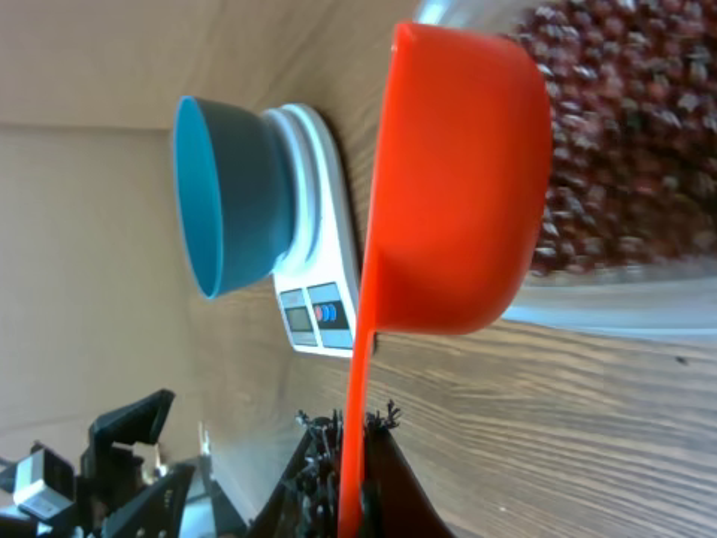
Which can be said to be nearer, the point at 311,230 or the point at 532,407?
the point at 532,407

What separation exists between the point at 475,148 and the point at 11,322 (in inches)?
44.66

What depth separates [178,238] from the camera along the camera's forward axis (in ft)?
3.722

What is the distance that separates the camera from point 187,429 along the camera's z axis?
1148 mm

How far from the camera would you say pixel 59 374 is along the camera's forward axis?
101.2cm

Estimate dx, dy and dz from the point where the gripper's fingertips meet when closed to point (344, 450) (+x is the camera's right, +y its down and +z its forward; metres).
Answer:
(-0.002, -0.007, -0.022)

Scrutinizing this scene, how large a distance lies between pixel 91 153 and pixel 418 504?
3.775 feet

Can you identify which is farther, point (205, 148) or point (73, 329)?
point (73, 329)

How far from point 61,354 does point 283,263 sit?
2.762 ft

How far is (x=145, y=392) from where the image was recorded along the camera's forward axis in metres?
1.102

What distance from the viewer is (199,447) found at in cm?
116.4

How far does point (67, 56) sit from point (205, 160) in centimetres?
45.7

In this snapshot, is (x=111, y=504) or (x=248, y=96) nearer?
(x=111, y=504)

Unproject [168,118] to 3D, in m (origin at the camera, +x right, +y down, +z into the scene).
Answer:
(-0.405, -0.319, 1.027)

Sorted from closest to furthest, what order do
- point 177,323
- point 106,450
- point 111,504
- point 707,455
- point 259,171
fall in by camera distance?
point 707,455, point 259,171, point 111,504, point 106,450, point 177,323

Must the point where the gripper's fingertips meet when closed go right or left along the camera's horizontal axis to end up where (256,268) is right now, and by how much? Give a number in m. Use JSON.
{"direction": "left", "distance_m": 0.080}

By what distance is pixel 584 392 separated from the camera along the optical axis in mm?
215

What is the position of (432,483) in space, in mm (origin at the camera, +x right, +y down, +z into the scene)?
(51, 147, 331)

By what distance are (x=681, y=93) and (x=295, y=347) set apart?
41.0cm

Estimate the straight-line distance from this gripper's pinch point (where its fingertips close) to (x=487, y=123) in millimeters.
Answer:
66

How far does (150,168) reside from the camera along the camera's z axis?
1089 mm

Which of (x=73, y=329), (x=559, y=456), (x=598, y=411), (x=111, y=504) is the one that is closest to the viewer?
(x=598, y=411)

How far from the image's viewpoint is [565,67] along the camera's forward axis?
0.513 feet

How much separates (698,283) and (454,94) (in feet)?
0.299

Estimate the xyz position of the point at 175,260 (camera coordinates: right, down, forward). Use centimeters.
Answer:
(-42.8, -1.9, 113.5)

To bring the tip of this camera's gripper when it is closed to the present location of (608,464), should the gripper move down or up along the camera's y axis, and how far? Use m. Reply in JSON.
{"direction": "down", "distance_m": 0.050}

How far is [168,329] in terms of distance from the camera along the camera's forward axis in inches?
44.45
